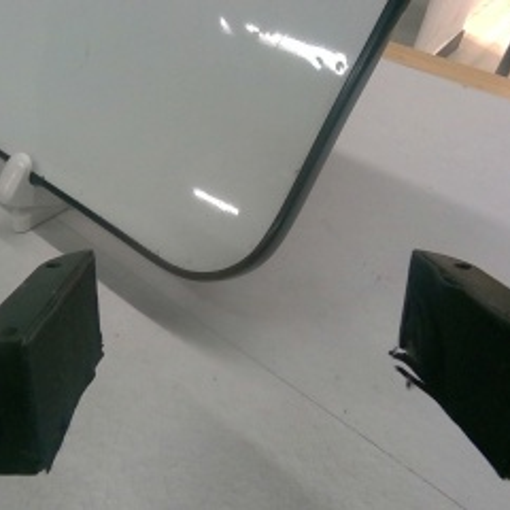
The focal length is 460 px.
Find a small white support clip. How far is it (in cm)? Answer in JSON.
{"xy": [32, 207], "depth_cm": 20.5}
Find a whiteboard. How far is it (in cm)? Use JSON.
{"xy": [171, 103], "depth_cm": 16.8}
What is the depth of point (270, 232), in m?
0.150
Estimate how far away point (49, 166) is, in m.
0.193
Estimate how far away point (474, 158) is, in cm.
27.9
